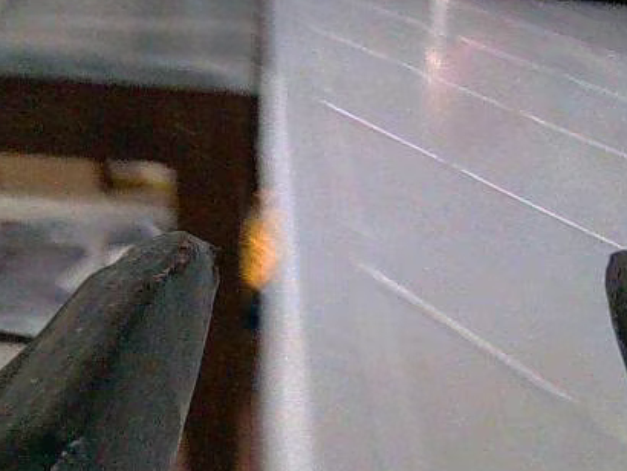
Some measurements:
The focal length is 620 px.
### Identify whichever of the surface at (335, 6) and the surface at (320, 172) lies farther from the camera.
the surface at (335, 6)

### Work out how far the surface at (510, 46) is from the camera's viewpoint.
20.8 inches

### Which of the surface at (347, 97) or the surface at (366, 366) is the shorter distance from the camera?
the surface at (366, 366)

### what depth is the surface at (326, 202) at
11.2 inches

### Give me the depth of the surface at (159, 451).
3.2 inches

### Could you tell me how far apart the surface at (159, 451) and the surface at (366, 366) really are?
5.0 inches

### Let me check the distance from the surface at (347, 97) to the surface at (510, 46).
8.5 inches

